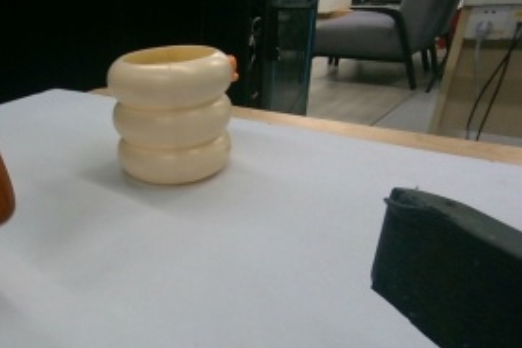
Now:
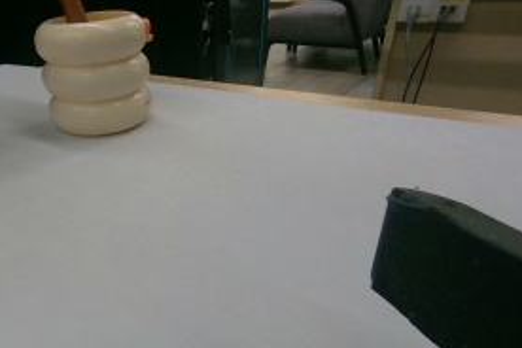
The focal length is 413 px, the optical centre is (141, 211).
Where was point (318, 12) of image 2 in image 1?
[364, 24]
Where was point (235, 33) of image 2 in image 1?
[281, 48]
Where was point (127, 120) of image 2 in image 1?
[206, 168]
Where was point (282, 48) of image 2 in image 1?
[323, 61]
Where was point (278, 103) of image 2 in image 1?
[372, 146]
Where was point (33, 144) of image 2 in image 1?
[100, 192]
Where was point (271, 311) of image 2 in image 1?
out of view
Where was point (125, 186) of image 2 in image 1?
[217, 256]
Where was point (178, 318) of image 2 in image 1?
out of view
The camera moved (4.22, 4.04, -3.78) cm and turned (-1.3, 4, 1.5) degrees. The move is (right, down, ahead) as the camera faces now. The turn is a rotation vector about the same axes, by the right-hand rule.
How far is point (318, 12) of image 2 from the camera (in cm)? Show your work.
In image 1: (364, 24)
Lens distortion: small
Corrected for the turn = (364, 24) rotated by (1.3, -4, -1.5) degrees = (325, 14)
Disparity in x = 325 - 318 = 7 px, too small to triangulate
Estimated depth ~ 305.6 cm
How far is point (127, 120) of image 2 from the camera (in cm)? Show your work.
In image 1: (206, 168)
Lens distortion: small
Corrected for the turn = (206, 168) rotated by (1.3, -4, -1.5) degrees = (176, 158)
Disparity in x = 176 - 127 = 49 px
Pixels from centre = 176 - 141 = 35 px
Depth = (focal length * move right - pixels from centre * move ahead) / disparity = (413 * 4.22 - 35 * (-3.78)) / 49 = (1742.86 - (-132.3)) / 49 = 1875.16 / 49 = 38.3 cm
